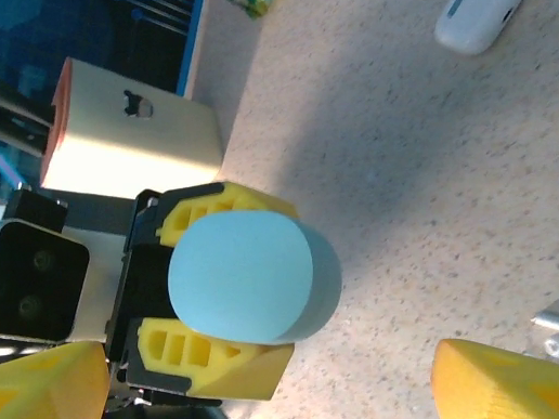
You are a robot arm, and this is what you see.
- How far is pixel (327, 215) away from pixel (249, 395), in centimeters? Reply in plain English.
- Estimated: 25.3 cm.
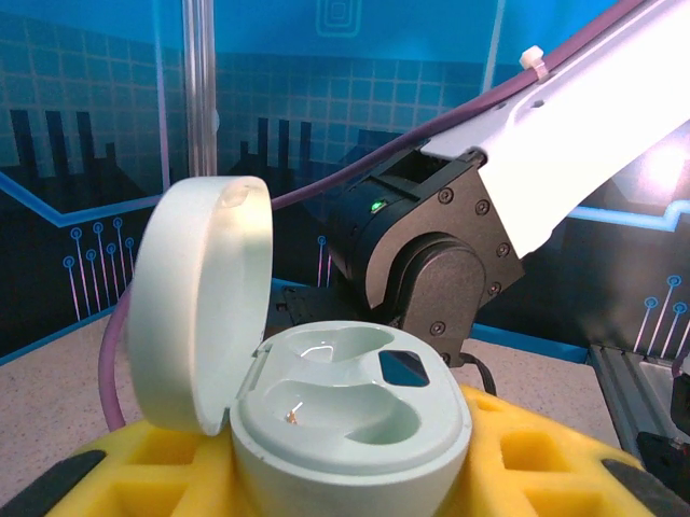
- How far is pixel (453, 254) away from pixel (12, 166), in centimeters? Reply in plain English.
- Estimated: 59.2 cm.
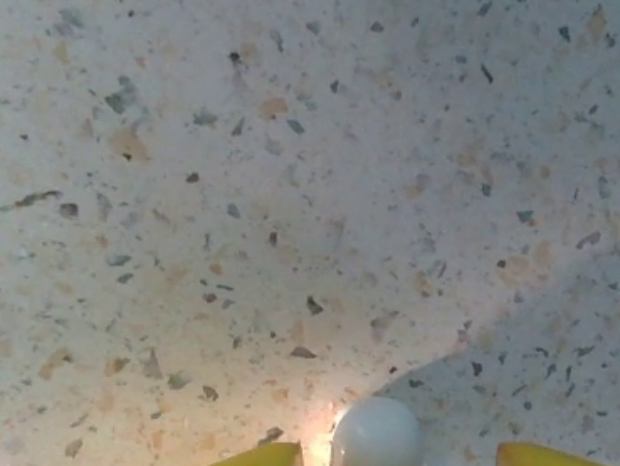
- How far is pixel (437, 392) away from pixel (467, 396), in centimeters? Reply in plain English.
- Estimated: 0.6 cm.
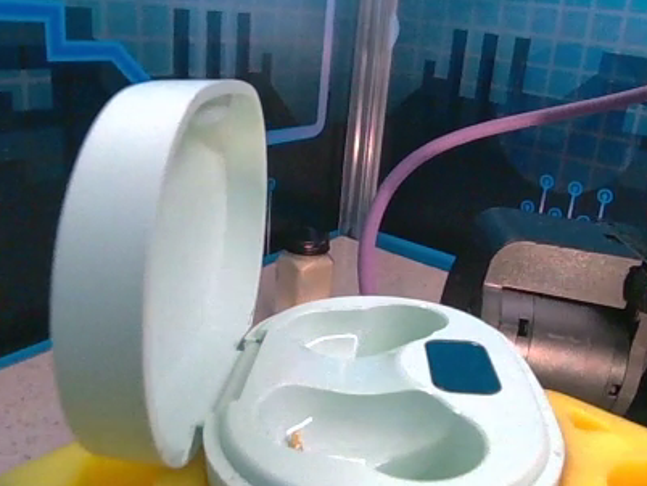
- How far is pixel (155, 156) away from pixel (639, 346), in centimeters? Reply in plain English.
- Estimated: 19.3 cm.
